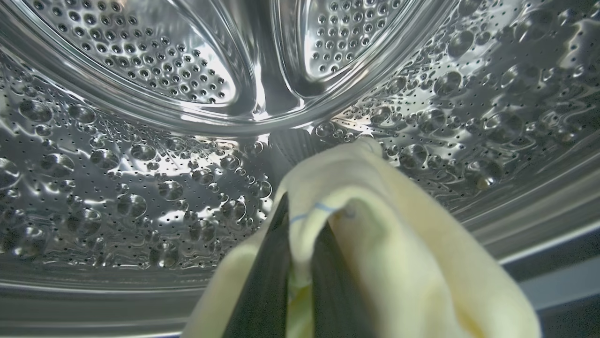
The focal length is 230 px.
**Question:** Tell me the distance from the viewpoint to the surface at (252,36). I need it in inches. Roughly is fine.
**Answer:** 11

